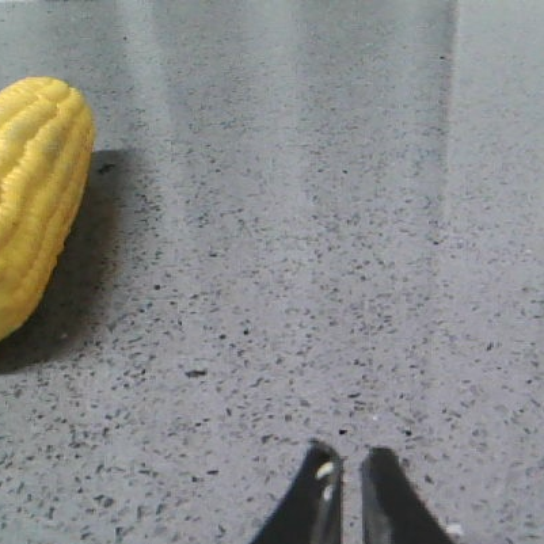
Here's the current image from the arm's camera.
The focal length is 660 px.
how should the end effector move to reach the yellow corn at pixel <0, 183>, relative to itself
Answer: 0.106 meters left, 0.036 meters up, 0.105 meters forward.
